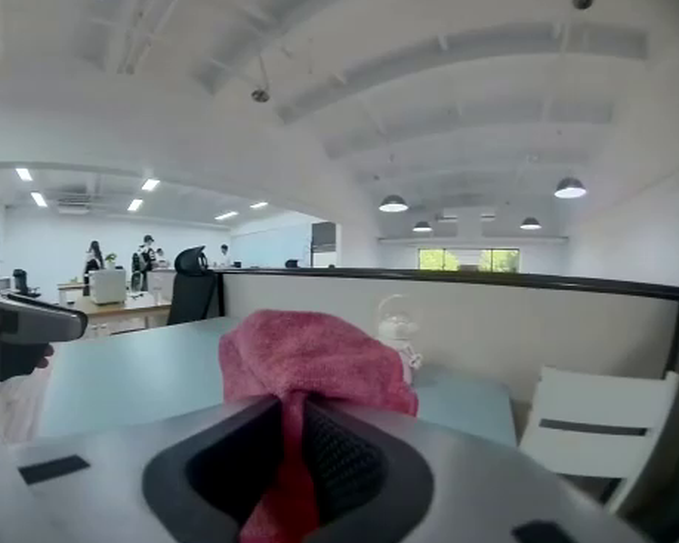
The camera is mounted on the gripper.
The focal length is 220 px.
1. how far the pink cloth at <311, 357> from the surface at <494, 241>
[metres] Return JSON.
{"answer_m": 6.47}
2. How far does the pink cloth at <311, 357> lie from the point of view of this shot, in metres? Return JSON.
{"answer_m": 0.11}
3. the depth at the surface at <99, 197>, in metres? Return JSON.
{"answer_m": 3.12}
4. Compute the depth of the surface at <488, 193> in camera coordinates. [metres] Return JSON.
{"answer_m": 5.01}
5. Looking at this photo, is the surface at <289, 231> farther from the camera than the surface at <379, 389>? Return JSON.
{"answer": true}
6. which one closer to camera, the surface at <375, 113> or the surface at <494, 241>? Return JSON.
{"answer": "surface at <375, 113>"}
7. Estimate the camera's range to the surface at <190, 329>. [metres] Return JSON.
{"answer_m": 0.81}
